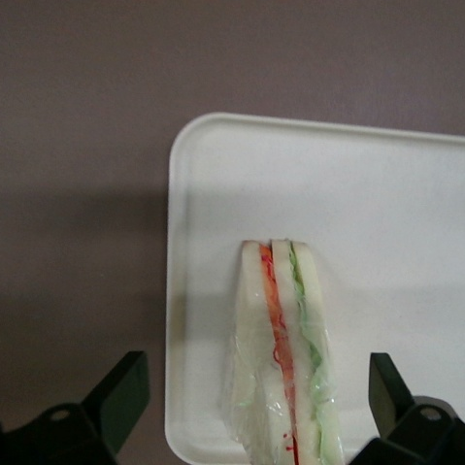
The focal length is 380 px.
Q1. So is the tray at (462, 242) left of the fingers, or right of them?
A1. right

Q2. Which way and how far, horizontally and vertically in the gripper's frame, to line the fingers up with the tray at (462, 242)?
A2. right 5.6in; up 1.1in

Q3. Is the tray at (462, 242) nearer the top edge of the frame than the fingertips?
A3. yes

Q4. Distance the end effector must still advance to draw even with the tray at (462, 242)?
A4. 4.9in

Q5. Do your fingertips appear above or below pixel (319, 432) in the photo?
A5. above

